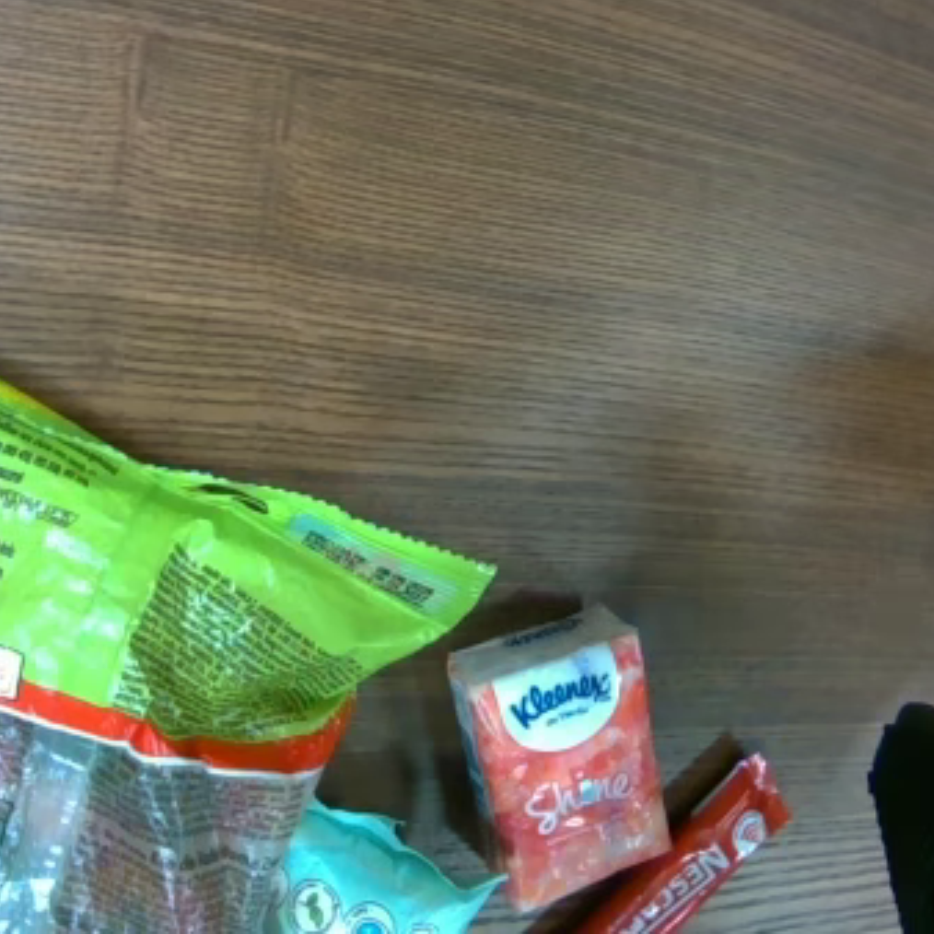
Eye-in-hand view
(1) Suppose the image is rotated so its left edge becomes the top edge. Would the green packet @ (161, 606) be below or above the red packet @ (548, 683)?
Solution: Above
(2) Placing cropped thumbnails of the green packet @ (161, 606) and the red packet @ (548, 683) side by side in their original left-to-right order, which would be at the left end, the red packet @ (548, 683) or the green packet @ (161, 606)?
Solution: The green packet
